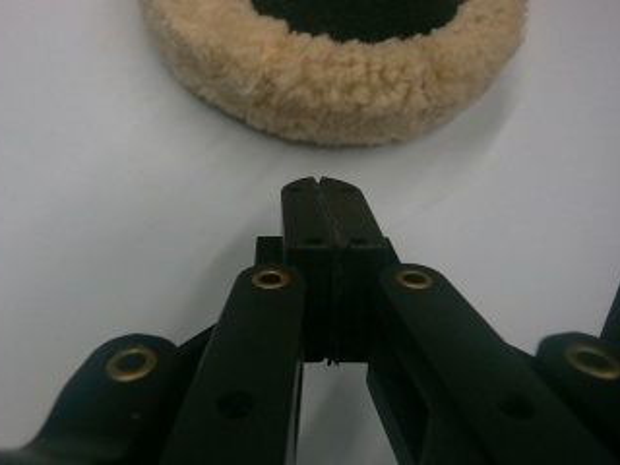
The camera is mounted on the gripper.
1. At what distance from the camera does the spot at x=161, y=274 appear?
0.11 m
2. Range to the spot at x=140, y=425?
0.05 m
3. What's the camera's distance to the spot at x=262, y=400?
0.05 m
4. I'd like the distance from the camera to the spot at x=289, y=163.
0.13 m
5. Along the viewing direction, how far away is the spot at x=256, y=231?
0.12 m
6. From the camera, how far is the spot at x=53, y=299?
0.10 m
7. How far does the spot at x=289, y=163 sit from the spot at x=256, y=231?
0.03 m
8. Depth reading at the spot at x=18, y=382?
0.09 m
